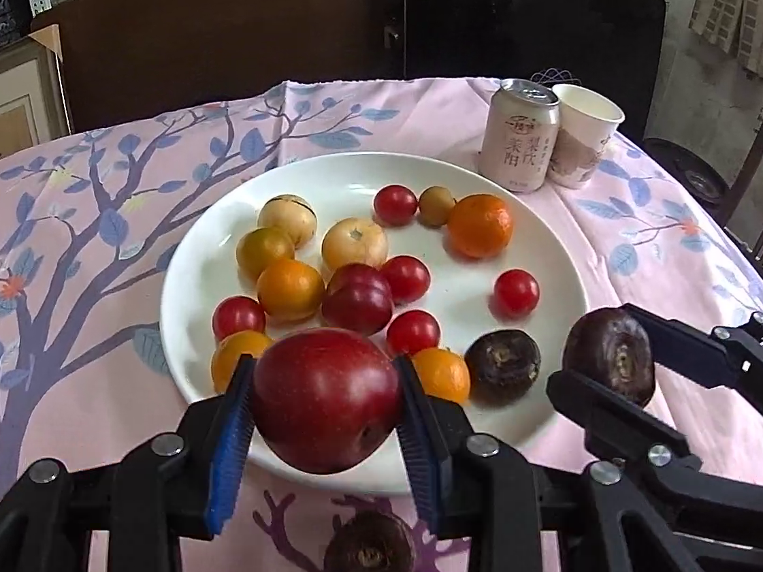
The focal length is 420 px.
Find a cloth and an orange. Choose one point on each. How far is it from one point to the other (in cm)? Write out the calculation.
Cloth: at (17, 348), depth ≈ 23.7 cm
Orange: at (478, 225), depth ≈ 25.9 cm
Difference in the image plane ≈ 33.2 cm
Depth difference = 25.9 − 23.7 = 2.2 cm
Straight-line distance = √(difference in the image plane² + depth difference²) = √(33.2² + 2.2²) = 33.3 cm
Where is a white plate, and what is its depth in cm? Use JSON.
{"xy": [338, 184], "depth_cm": 32.2}
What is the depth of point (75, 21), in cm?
76.6
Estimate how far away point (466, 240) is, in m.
0.266
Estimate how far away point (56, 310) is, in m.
0.261
